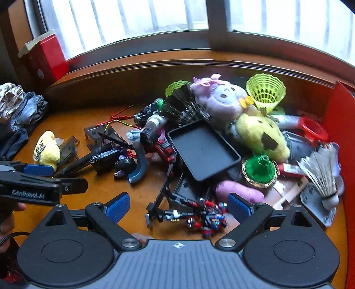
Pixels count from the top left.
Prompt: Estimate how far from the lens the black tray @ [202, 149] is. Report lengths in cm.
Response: Looks like 22.5 centimetres.

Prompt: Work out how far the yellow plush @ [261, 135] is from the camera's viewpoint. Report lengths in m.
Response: About 0.197 metres from the camera.

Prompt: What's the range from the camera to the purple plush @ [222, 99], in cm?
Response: I'd say 21.8 centimetres.

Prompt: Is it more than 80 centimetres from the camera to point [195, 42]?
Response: no

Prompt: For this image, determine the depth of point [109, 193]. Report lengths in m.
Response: The depth is 0.226 metres.

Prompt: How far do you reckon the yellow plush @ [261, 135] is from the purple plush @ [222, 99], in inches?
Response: It's about 2.9 inches.

